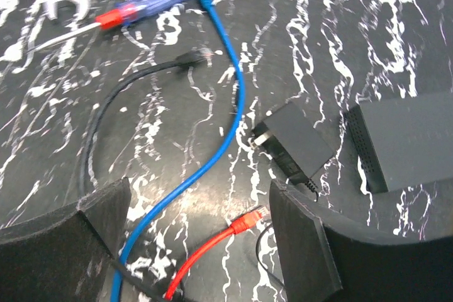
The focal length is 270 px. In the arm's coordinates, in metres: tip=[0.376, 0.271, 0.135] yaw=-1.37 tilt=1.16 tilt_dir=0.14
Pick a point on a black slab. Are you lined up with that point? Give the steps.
Black slab: at (423, 138)
Where the gripper would land if it went straight down: (186, 206)
Offset right in the image ~ 0.263 m
Offset up in the image ~ 0.074 m
Image right, in the arm's axes = (cos(yaw), sin(yaw)) = (cos(-1.37), sin(-1.37)) = (0.199, -0.980)
Image up, in the arm's axes = (-sin(yaw), cos(yaw)) = (0.980, 0.199)
Move = offset right * image right + offset up * image up = 0.263 * (0.199, -0.980) + 0.074 * (0.980, 0.199) = (0.125, -0.243) m
Goal = tip + move = (0.376, 0.271) + (0.125, -0.243) = (0.501, 0.028) m
Distance to move = sqrt(0.125**2 + (-0.243)**2) = 0.273 m
Lined up (within 0.02 m)? 0.273 >= 0.02, so no
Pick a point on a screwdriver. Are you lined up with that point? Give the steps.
Screwdriver: at (134, 12)
Where the gripper would land if it went straight down: (186, 206)
Offset right in the image ~ -0.059 m
Offset up in the image ~ 0.200 m
Image right, in the arm's axes = (cos(yaw), sin(yaw)) = (cos(-1.37), sin(-1.37)) = (0.199, -0.980)
Image up, in the arm's axes = (-sin(yaw), cos(yaw)) = (0.980, 0.199)
Move = offset right * image right + offset up * image up = -0.059 * (0.199, -0.980) + 0.200 * (0.980, 0.199) = (0.184, 0.098) m
Goal = tip + move = (0.376, 0.271) + (0.184, 0.098) = (0.560, 0.369) m
Distance to move = sqrt(0.184**2 + 0.098**2) = 0.208 m
Lined up (within 0.02 m)? 0.208 >= 0.02, so no
